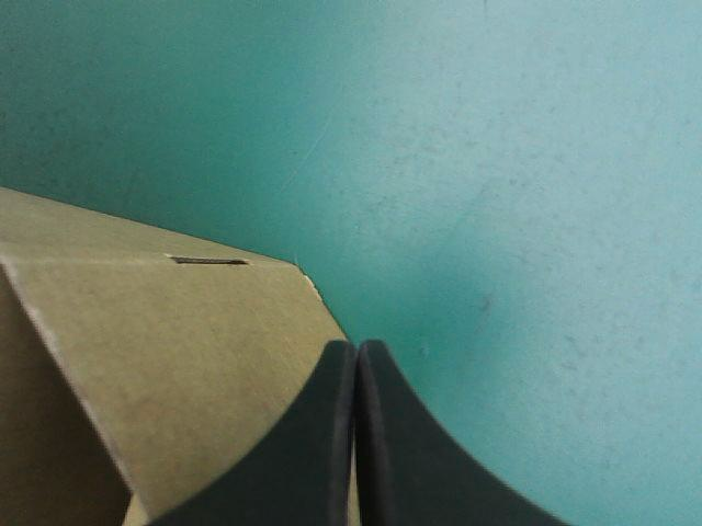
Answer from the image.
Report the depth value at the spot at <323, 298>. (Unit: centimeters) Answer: About 27.2 cm from the camera.
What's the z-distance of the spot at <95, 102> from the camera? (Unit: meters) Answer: Close to 0.299 m.
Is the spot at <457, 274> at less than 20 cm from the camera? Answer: no
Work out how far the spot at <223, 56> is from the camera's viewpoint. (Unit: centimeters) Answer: I'd estimate 28.4 cm.
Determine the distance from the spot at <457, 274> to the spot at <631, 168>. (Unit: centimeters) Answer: Somewhere around 9.0 cm.
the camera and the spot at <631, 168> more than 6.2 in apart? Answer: yes
